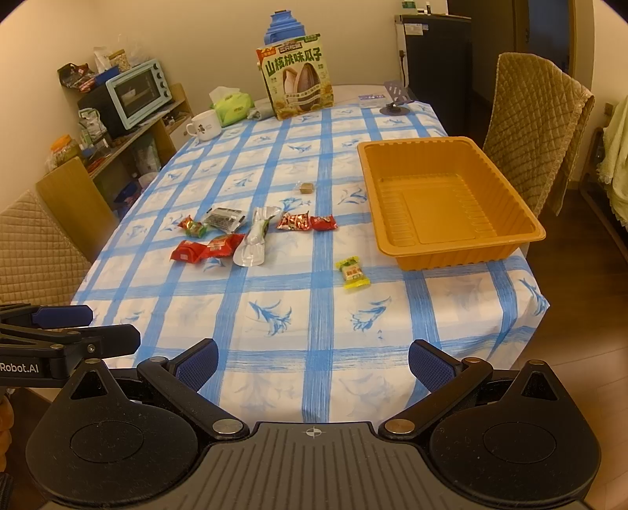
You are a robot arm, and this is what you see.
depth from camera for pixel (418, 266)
13.8 in.
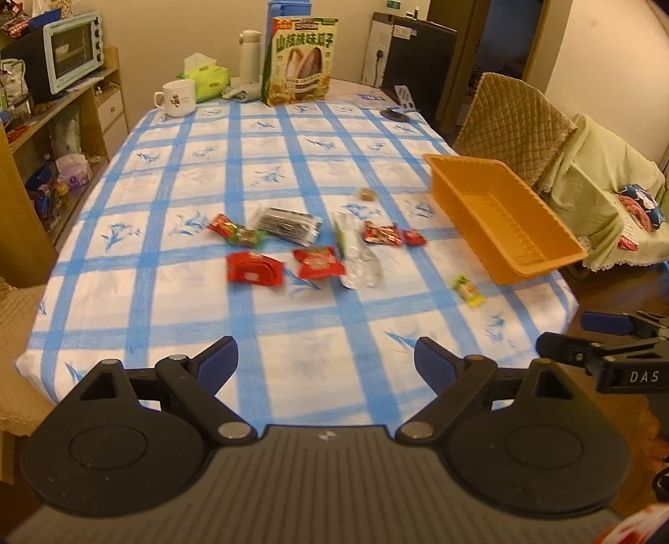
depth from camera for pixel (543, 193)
68.4 in.
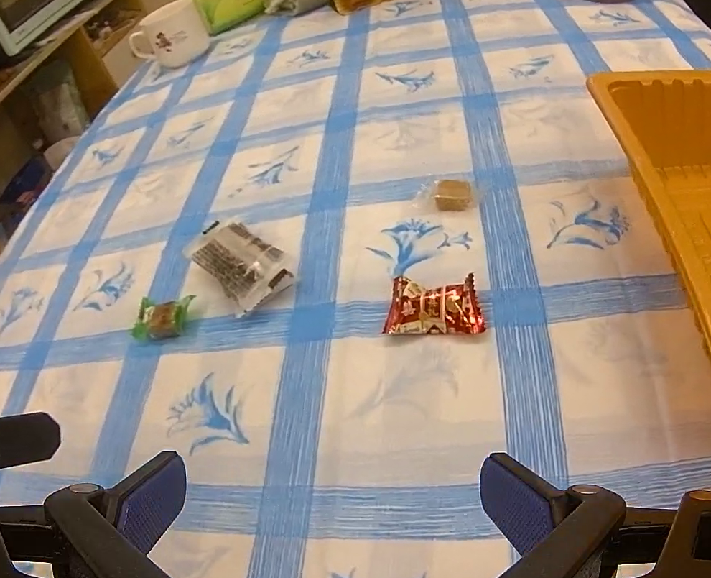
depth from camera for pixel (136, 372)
13.0 in.
